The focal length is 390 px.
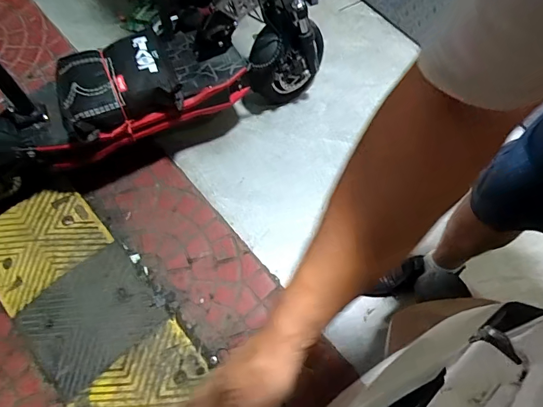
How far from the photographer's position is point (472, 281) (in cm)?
105.4

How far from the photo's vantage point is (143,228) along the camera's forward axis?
1.046m

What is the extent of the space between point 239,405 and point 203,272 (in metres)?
0.676

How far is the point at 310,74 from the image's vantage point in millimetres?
1119

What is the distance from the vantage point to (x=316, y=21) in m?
1.362

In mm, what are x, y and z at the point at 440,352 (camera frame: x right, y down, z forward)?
(182, 160, 422)

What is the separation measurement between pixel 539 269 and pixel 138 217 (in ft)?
3.591

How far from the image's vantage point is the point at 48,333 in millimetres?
936

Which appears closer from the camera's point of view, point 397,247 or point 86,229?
point 397,247

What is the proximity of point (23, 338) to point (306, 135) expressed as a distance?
907mm

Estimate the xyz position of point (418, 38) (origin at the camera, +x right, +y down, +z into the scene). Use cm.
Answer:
(50.3, -56.7, 134.3)

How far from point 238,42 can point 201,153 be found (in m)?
0.507

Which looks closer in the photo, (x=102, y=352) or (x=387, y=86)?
(x=102, y=352)

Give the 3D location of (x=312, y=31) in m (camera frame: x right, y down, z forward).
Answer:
(0.106, -0.440, 1.003)

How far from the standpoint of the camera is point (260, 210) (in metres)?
1.052

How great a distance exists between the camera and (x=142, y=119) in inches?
36.10

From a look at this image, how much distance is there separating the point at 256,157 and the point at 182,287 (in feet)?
1.369

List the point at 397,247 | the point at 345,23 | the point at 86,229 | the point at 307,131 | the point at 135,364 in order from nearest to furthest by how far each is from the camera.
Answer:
the point at 397,247 → the point at 135,364 → the point at 86,229 → the point at 307,131 → the point at 345,23

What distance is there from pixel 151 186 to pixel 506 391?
0.961 m

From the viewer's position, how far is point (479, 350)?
11.93 inches

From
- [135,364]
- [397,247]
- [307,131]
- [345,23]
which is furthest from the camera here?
[345,23]

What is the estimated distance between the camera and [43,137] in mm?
889

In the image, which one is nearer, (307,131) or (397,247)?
(397,247)
